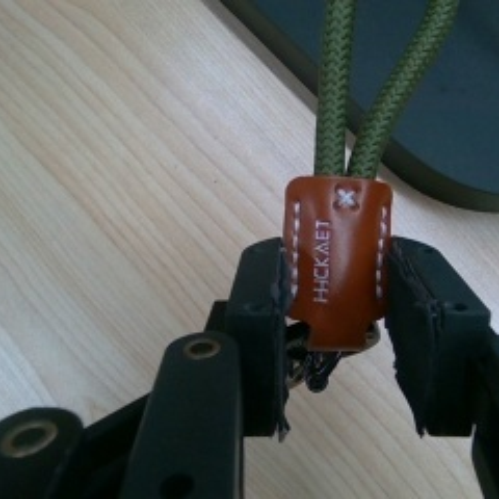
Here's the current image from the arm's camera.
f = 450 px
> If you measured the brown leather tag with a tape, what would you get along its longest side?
approximately 3.3 cm
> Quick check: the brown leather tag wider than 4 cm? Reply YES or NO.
NO
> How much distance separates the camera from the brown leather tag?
approximately 8.4 cm
